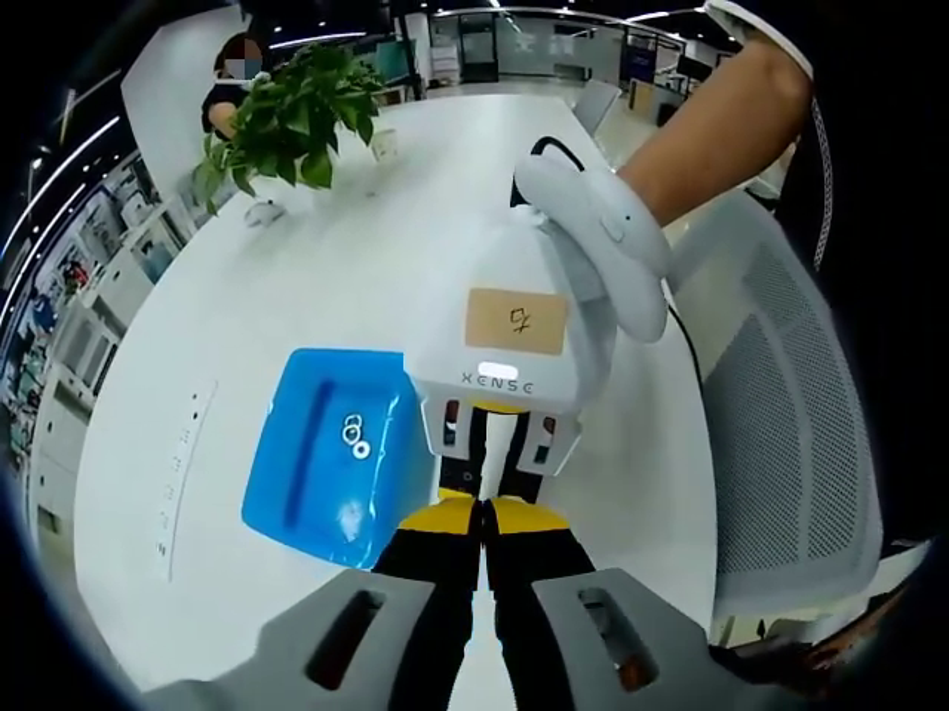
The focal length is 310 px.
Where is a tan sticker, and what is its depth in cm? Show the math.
Pixel: (525, 322)
Endpoints: (468, 317), (564, 325)
Size in the image = √((564 − 468)² + (325 − 317)²) = 96 px
True size ≈ 2.5 cm
Distance from the camera = focal length × true size / size in the image = 310 × 2.5 / 96 = 8.1 cm
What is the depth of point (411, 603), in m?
0.05
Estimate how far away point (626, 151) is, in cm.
247.7
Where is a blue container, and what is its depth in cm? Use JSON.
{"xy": [331, 504], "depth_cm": 22.5}
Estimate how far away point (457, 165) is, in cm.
57.5
